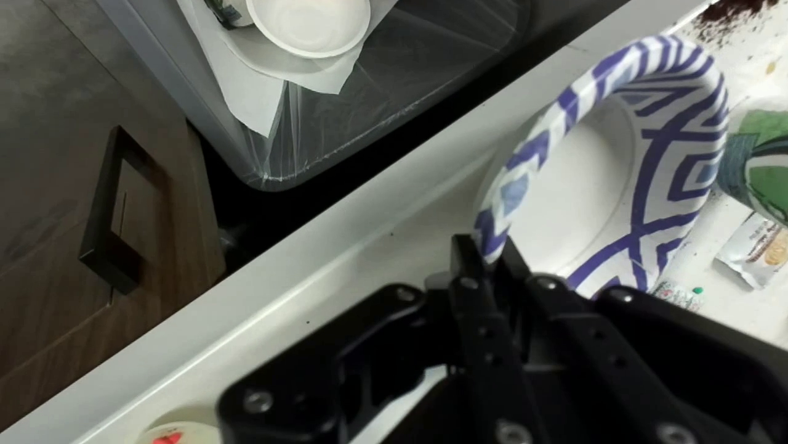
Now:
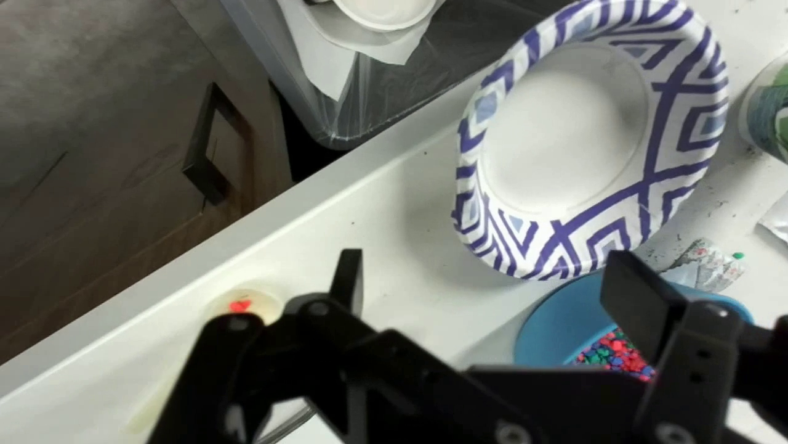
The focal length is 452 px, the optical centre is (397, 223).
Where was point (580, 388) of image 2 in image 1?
on the gripper
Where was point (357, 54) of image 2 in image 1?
[286, 83]
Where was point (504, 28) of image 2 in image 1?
[440, 55]
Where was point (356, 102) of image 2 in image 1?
[289, 137]
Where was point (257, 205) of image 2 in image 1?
[182, 293]
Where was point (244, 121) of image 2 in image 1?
[159, 172]
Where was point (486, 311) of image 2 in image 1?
hidden
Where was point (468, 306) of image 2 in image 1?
hidden
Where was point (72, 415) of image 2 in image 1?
out of view
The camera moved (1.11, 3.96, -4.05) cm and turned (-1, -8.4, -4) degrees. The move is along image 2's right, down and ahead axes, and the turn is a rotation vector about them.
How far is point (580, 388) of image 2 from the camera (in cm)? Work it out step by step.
Match in image 1: it moves with the camera, so can't triangulate
Depth by eye: about 9.0 cm
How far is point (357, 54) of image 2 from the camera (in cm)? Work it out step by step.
Match in image 1: (286, 83)
Lens distortion: small
With the camera's turn undone = (286, 83) rotated by (1, 8.4, 4) degrees = (364, 73)
Shift in y = 73 - 54 = 19 px
Pixels from centre = 73 - 223 = -150 px
Depth = (focal length * move down - pixels from centre * move ahead) / shift = (452 * 3.96 - (-150) * (-4.05)) / 19 = (1789.92 - 607.5) / 19 = 1182.42 / 19 = 62.2 cm
